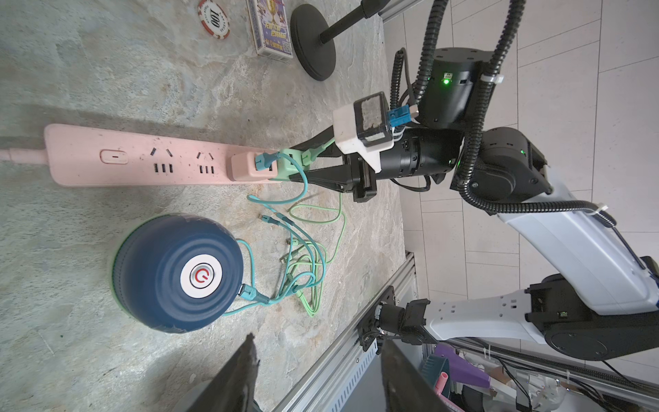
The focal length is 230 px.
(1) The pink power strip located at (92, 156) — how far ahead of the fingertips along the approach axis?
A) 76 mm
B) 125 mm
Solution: B
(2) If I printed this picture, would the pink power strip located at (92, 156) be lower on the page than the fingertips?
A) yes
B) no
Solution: B
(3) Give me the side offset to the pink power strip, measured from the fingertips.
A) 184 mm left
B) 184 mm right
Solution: A
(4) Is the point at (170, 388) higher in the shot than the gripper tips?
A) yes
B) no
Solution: B
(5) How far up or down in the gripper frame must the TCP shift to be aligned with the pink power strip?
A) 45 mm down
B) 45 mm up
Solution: B
